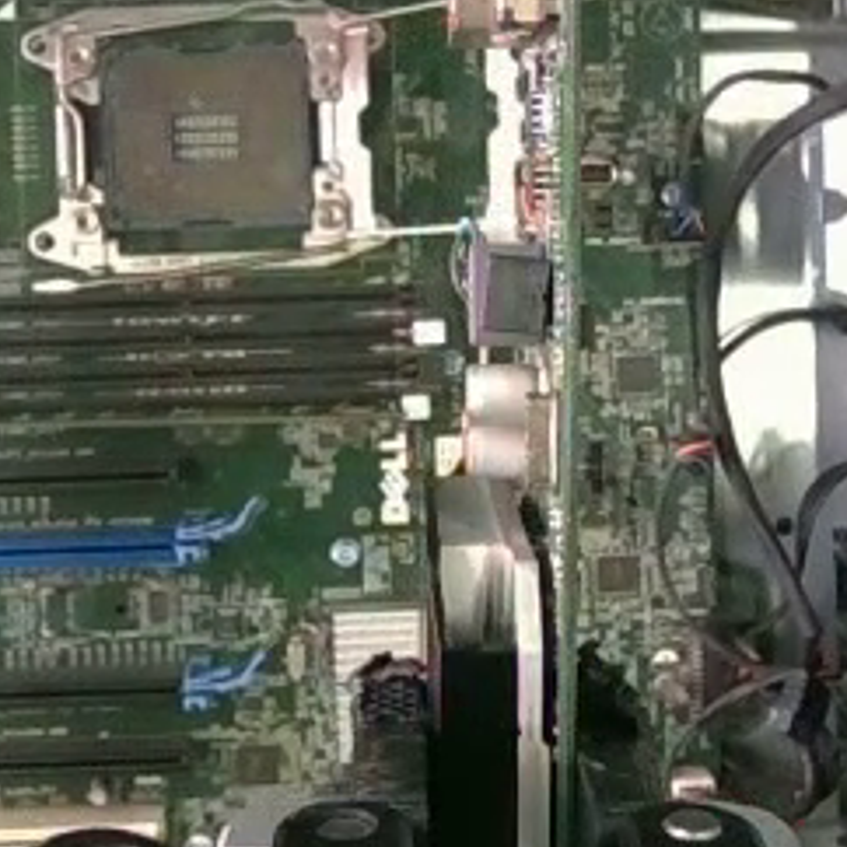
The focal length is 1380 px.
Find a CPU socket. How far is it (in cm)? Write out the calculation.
Pixel: (211, 120)
Edge pixels: (62, 141), (360, 135)
Size in pixels = √((360 - 62)² + (141 - 135)²) = 298 px
Actual size ≈ 8.5 cm
Distance from the camera = focal length · actual size / size in pixels = 1380 · 8.5 / 298 = 39.4 cm
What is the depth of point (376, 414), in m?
0.40
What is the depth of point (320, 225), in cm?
39.1
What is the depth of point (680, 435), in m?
0.40
